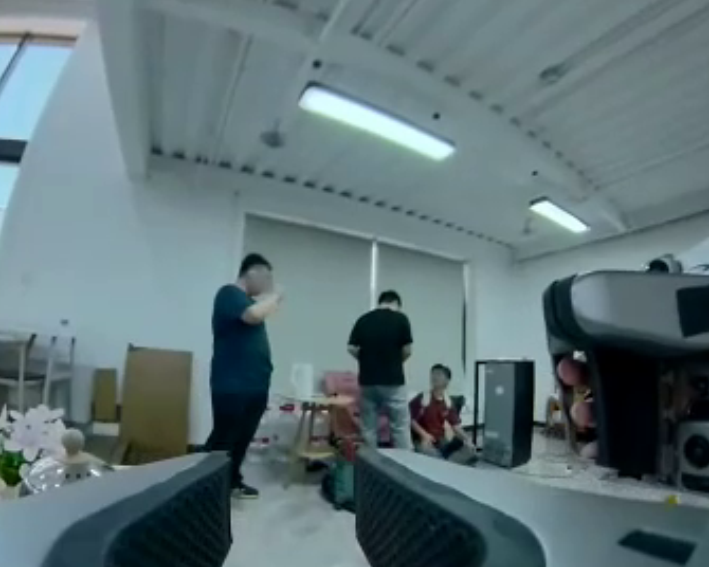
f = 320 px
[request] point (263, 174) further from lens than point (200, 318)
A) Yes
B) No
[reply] A) Yes
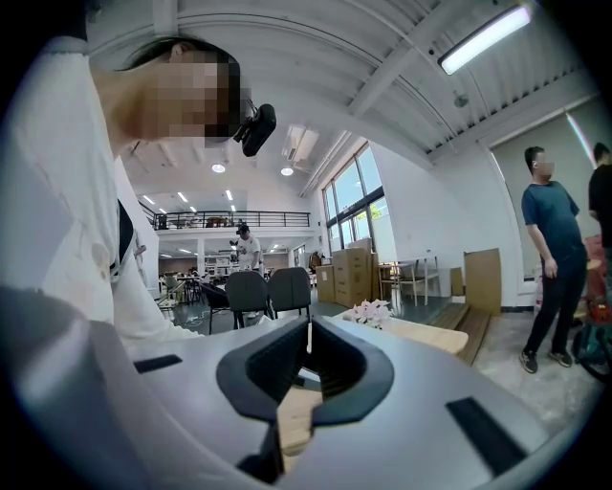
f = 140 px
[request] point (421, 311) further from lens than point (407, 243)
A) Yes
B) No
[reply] B) No
